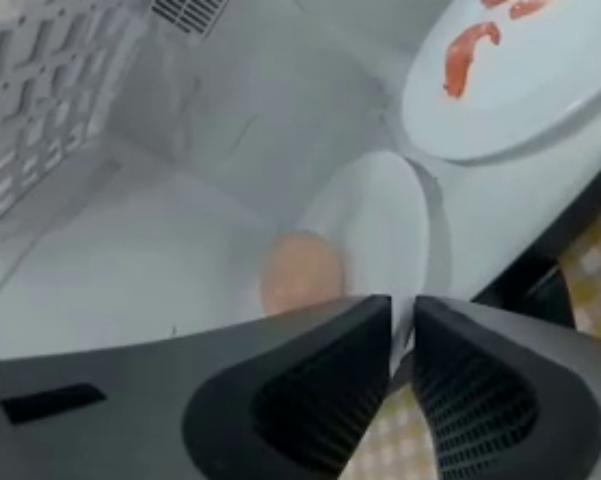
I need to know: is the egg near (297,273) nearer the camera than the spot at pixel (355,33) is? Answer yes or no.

yes

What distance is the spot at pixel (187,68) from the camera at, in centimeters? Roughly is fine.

approx. 26 cm

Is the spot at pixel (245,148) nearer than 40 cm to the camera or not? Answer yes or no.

yes

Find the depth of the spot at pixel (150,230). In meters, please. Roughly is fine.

approx. 0.27 m

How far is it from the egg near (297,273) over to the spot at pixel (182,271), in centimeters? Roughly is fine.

approx. 13 cm

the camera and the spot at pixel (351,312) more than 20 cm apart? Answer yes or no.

no

